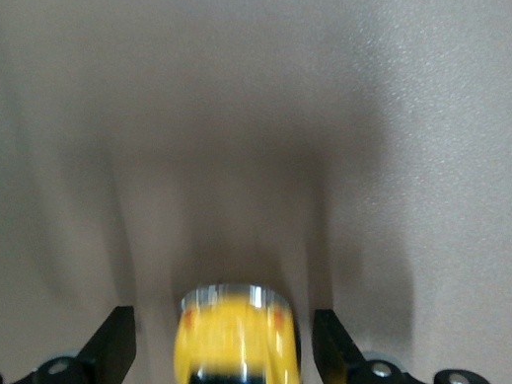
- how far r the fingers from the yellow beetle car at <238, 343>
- The fingertips are 4.1 centimetres from the yellow beetle car at <238, 343>.
